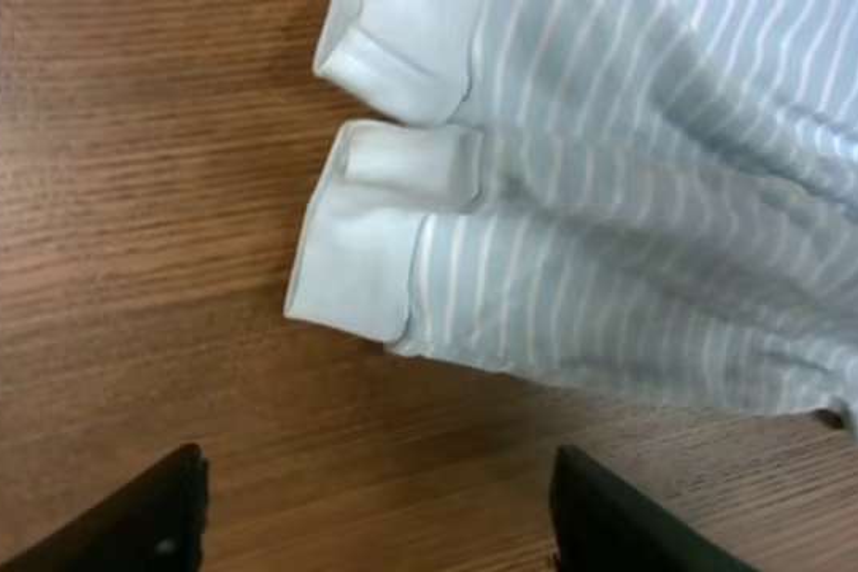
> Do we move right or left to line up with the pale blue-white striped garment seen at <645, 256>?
My answer: right.
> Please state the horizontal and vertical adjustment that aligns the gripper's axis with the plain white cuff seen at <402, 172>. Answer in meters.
You'd move 0.006 m to the right and 0.038 m up.
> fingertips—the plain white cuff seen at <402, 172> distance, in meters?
0.080 m in a straight line.
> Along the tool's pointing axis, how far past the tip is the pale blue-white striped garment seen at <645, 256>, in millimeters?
Approximately 91 mm.
